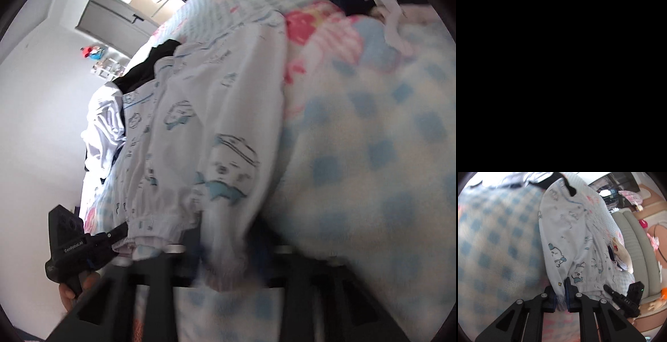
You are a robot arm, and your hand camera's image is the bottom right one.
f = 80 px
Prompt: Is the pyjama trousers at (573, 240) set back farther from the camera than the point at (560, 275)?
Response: yes

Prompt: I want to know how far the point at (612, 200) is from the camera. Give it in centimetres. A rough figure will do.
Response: 135 centimetres

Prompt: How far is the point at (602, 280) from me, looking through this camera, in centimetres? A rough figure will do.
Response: 20 centimetres

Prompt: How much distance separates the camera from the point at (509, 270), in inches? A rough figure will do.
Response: 3 inches

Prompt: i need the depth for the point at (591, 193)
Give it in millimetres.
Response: 684 millimetres

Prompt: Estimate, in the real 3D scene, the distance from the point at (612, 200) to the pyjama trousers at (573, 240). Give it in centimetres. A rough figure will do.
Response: 229 centimetres

